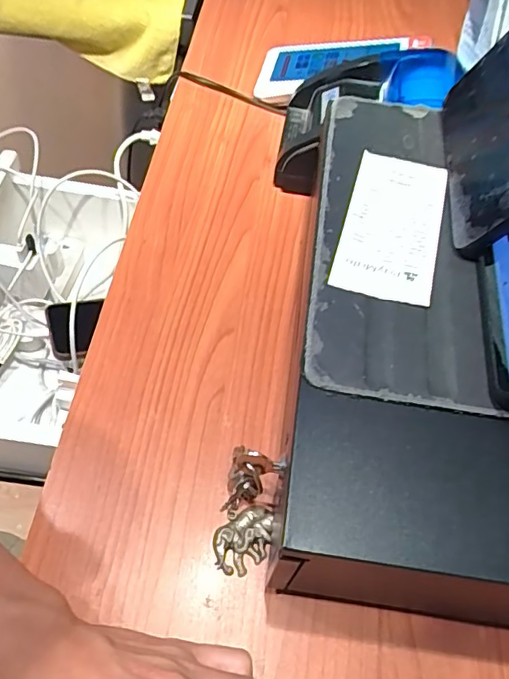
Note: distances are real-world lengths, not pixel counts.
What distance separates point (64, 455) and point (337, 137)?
11.07 inches

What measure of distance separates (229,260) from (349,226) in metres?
0.137

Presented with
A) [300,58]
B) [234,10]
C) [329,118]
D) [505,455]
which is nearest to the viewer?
[505,455]

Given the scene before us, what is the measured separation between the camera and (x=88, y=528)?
303 millimetres

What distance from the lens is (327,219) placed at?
333 millimetres

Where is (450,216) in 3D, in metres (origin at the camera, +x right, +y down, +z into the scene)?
(0.120, -0.074, 0.335)

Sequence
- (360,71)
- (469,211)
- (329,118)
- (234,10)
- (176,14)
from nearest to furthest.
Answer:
1. (469,211)
2. (329,118)
3. (360,71)
4. (234,10)
5. (176,14)

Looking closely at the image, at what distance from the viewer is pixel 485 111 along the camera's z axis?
0.352m

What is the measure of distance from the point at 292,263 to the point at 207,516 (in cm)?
21.7

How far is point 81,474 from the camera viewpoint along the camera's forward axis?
0.322m

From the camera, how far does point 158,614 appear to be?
278mm

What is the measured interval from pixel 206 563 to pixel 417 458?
0.455ft

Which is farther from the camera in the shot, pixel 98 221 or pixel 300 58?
pixel 98 221

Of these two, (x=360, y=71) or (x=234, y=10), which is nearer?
(x=360, y=71)

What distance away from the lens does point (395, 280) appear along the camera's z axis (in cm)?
30.7

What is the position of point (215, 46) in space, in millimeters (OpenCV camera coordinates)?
(-45, -329, 632)

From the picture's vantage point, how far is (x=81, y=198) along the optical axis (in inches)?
26.62

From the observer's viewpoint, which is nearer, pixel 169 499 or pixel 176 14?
pixel 169 499

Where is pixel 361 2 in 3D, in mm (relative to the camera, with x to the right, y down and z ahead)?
(130, -407, 687)

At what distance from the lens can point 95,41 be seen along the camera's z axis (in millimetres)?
830

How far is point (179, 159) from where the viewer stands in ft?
1.690

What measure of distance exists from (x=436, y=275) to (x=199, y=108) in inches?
13.75

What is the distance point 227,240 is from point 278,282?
0.059 m
